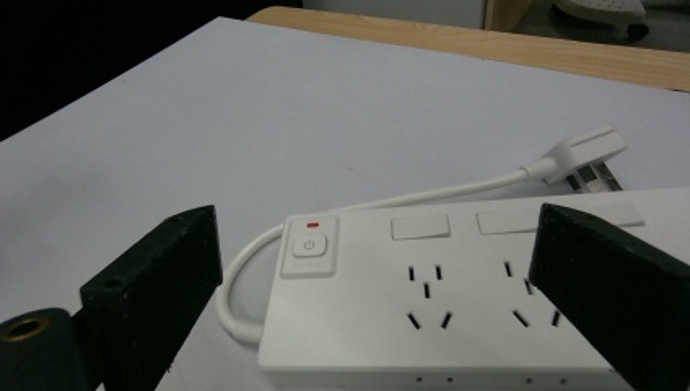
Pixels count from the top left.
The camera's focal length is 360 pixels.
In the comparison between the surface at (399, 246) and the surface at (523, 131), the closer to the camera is the surface at (399, 246).
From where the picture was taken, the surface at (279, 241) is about 22.7 cm away.
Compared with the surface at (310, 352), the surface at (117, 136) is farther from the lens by 20.4 cm.
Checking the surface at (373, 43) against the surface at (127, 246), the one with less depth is the surface at (127, 246).
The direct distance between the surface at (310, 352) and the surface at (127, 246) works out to 17.2 cm.
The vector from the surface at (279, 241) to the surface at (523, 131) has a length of 19.0 cm.
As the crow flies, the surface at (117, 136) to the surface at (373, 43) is 28.5 cm.
